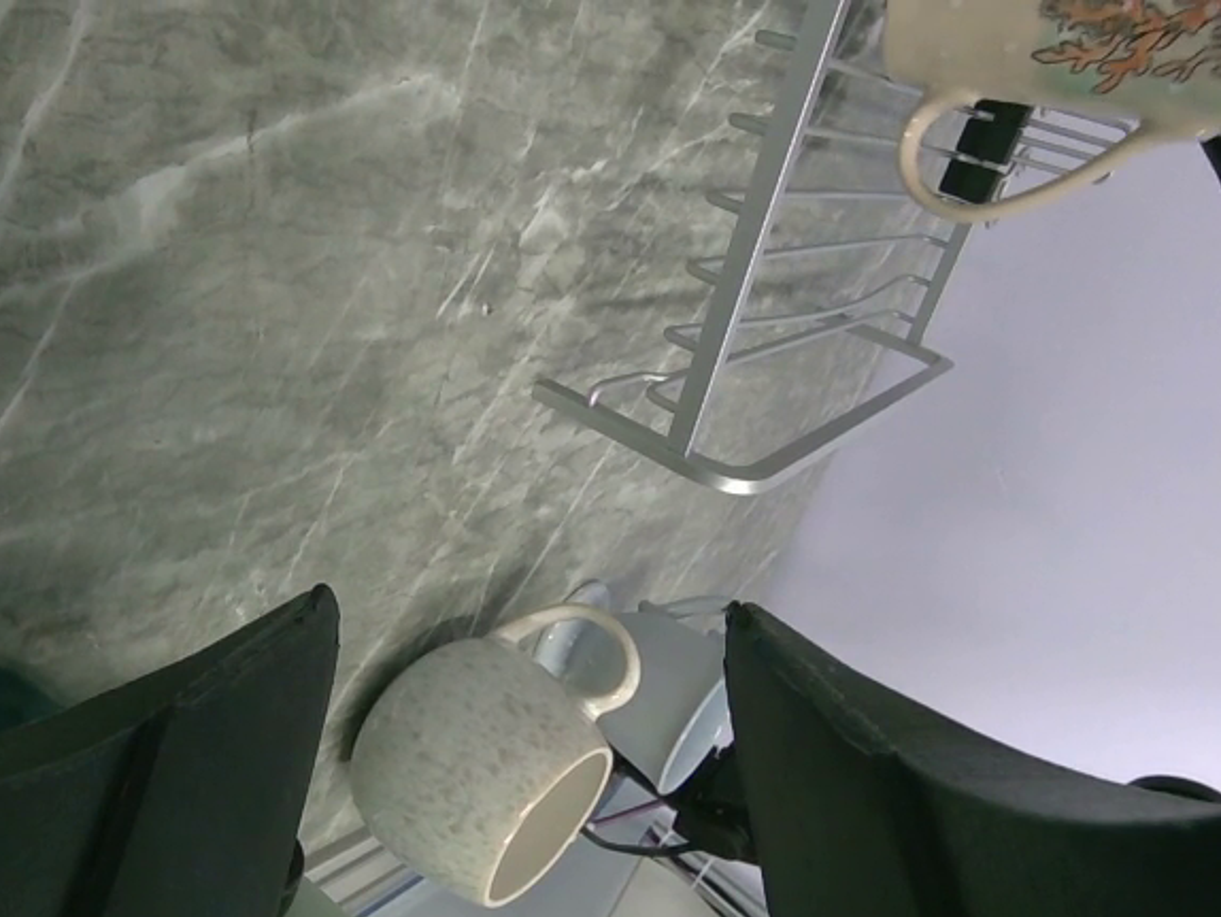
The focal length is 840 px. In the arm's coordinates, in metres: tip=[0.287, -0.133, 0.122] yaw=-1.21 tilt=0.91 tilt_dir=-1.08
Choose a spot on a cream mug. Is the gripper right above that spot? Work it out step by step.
Cream mug: pixel (1158, 62)
Spot straight below the gripper: (170, 379)
Error right in the picture ≈ 0.291 m
Error up in the picture ≈ 0.032 m
Picture right, in the arm's axes = (cos(yaw), sin(yaw)) = (cos(-1.21), sin(-1.21)) = (0.353, -0.936)
Picture up, in the arm's axes = (-sin(yaw), cos(yaw)) = (0.936, 0.353)
Move = error right × picture right + error up × picture up = 0.291 × (0.353, -0.936) + 0.032 × (0.936, 0.353) = (0.133, -0.261) m
Target = tip + move = (0.287, -0.133) + (0.133, -0.261) = (0.420, -0.394) m
Length of the move = √(0.133² + (-0.261)²) = 0.293 m
Lined up (within 0.02 m)? 0.293 ≥ 0.02, so no
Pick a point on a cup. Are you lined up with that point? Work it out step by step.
Cup: pixel (483, 764)
Spot straight below the gripper: (170, 379)
Error right in the picture ≈ 0.032 m
Error up in the picture ≈ -0.163 m
Picture right, in the arm's axes = (cos(yaw), sin(yaw)) = (cos(-1.21), sin(-1.21)) = (0.353, -0.936)
Picture up, in the arm's axes = (-sin(yaw), cos(yaw)) = (0.936, 0.353)
Move = error right × picture right + error up × picture up = 0.032 × (0.353, -0.936) + (-0.163) × (0.936, 0.353) = (-0.141, -0.087) m
Target = tip + move = (0.287, -0.133) + (-0.141, -0.087) = (0.146, -0.220) m
Length of the move = √((-0.141)² + (-0.087)²) = 0.166 m
Lined up (within 0.02 m)? 0.166 ≥ 0.02, so no
